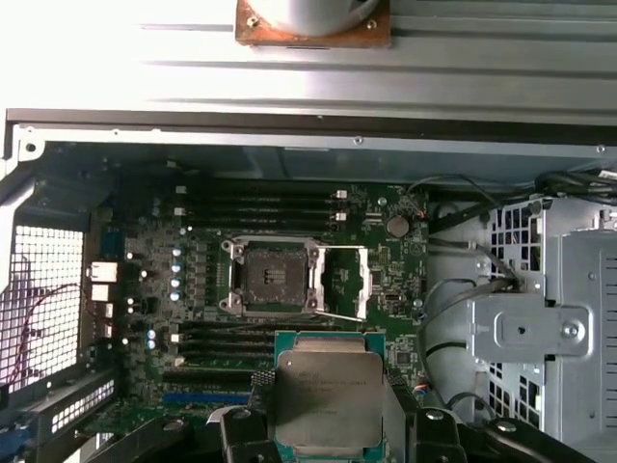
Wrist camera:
Prompt: What depth would a depth sensor at the camera report for the dark square socket near (x=268, y=278)?
Response: roughly 36 cm

Prompt: Using depth, how far is the dark square socket near (x=268, y=278) from the cpu near (x=325, y=394)?
Response: roughly 21 cm

Prompt: Straight-line distance, the spot at pixel (x=336, y=121) to the spot at pixel (x=599, y=172)?
Response: roughly 21 cm

Prompt: How far off is the cpu near (x=325, y=394) from whoever took this picture?
Response: roughly 15 cm

Prompt: What's the front-to-back distance from the spot at pixel (x=550, y=355) to the spot at pixel (x=431, y=340), relative to the camera?
Response: roughly 9 cm

Prompt: Find the distance between the spot at pixel (x=585, y=343) and the camera.
Response: roughly 28 cm

